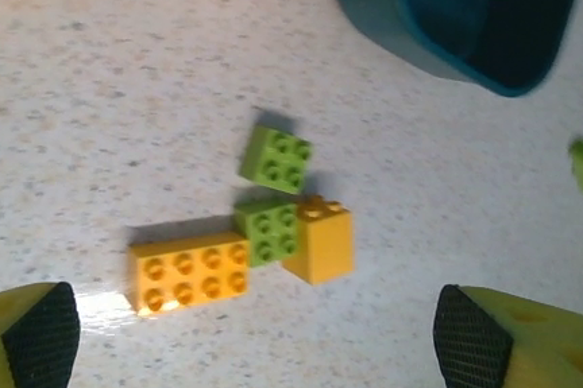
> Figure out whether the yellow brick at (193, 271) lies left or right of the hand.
Easy: left.
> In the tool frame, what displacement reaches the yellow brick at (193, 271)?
Go 3.3 cm to the left, 12.3 cm down and 14.0 cm forward.
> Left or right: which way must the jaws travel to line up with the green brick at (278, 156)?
The answer is right.
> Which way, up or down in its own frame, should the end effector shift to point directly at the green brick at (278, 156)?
To aim directly at the green brick at (278, 156), the end effector must shift, in its own frame, down.
